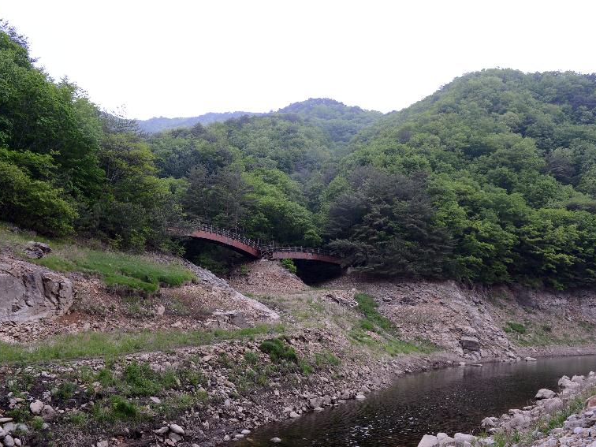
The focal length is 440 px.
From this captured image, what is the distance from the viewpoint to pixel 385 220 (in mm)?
44304

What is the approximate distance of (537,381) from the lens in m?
24.7

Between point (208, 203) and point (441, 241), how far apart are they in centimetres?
2487

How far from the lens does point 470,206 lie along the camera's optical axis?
172 feet

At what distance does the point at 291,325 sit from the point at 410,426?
33.2 ft

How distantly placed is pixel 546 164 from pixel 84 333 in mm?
68108

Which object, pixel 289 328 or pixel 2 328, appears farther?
pixel 289 328

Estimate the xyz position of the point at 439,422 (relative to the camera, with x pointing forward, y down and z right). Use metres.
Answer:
(15.82, 7.17, 5.10)

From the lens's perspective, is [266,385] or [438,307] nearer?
[266,385]

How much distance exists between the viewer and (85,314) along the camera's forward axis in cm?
1842

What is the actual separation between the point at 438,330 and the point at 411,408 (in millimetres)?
17747

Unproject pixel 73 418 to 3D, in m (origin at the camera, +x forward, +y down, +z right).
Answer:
(11.42, 5.05, -5.82)

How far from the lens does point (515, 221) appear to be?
52132 millimetres

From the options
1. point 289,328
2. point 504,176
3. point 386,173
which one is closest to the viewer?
point 289,328

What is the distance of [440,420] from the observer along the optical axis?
16.0 meters

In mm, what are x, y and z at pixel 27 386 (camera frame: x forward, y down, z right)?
(11587, 4292, -7121)

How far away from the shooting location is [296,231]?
49.6 meters

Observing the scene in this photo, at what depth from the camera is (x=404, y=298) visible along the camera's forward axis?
38.4 metres

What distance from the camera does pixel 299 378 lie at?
18.9 m

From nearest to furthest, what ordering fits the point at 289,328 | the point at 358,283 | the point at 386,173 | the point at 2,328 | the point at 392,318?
1. the point at 2,328
2. the point at 289,328
3. the point at 392,318
4. the point at 358,283
5. the point at 386,173

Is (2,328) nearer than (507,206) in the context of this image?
Yes

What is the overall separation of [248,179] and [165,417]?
146ft

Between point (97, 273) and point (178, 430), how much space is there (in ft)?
37.3
